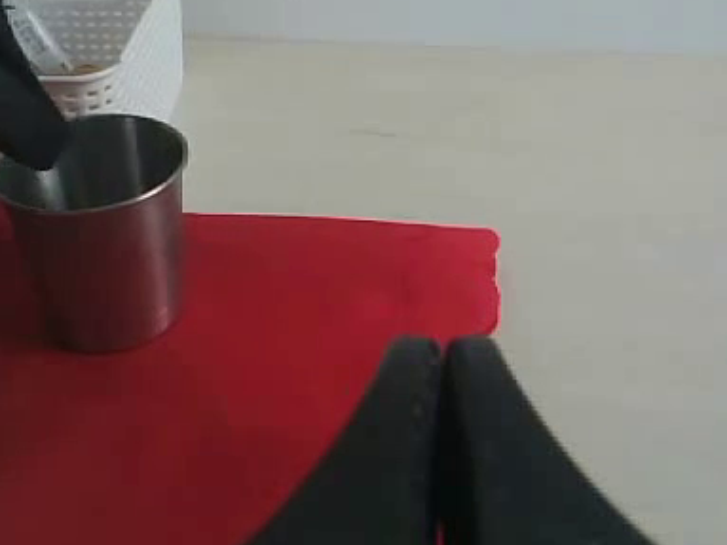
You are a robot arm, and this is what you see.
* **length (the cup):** 10.0 cm
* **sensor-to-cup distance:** 35.8 cm
